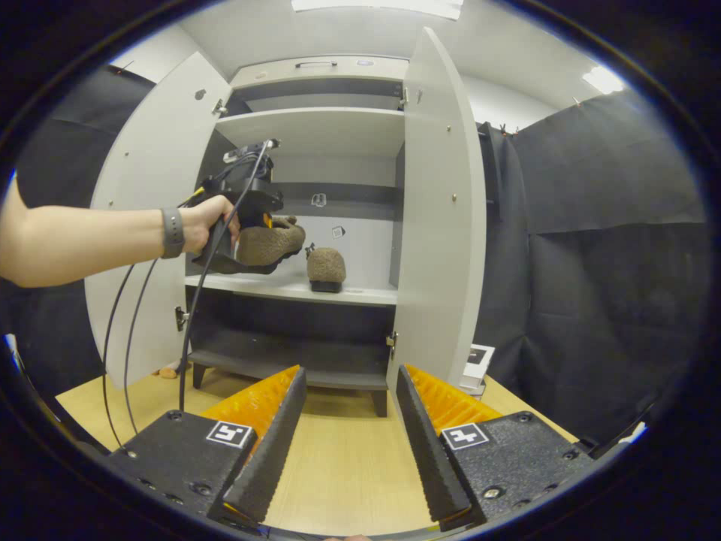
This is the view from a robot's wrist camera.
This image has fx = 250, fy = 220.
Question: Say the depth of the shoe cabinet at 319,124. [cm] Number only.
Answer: 48

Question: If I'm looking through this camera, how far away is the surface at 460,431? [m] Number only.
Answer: 0.06

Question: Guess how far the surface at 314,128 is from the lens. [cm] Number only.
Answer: 50

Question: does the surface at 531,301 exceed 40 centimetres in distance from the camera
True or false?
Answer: True.

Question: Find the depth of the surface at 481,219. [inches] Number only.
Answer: 7

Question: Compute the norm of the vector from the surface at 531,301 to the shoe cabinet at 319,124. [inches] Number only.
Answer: 46

